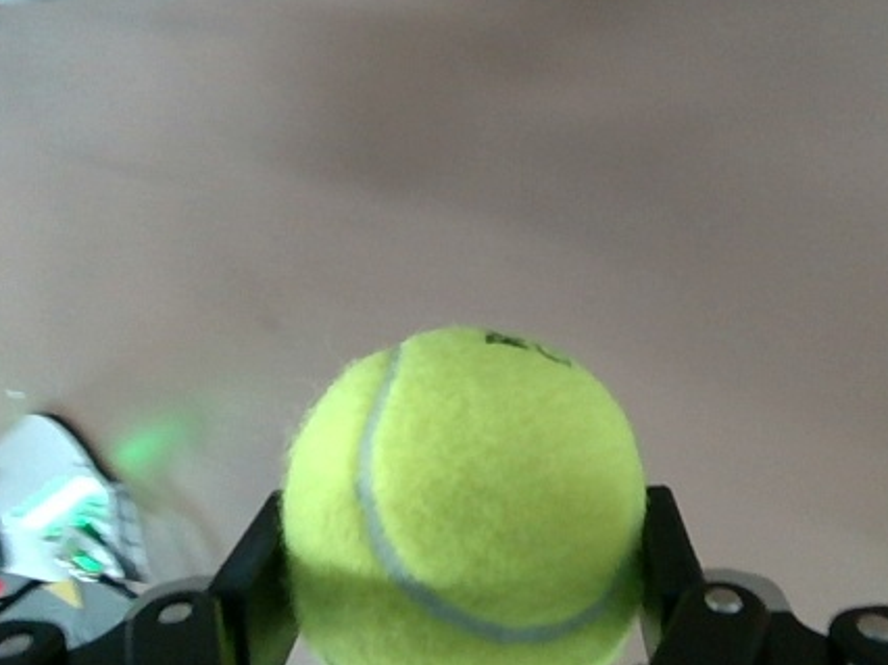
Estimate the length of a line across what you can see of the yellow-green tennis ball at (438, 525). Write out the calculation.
True span ~ 5.6 cm
Edges: (284, 525), (640, 525)
Span in pixels = 640 - 284 = 356 px
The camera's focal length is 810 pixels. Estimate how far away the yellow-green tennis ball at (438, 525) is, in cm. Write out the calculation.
Distance = focal length * true span / span in pixels = 810 * 5.6 / 356 = 12.7 cm
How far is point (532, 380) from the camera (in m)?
0.131
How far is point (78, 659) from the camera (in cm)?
11.0
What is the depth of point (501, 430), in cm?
12.2
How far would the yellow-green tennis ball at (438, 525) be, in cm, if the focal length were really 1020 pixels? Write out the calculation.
Distance = focal length * true span / span in pixels = 1020 * 5.6 / 356 = 16.0 cm
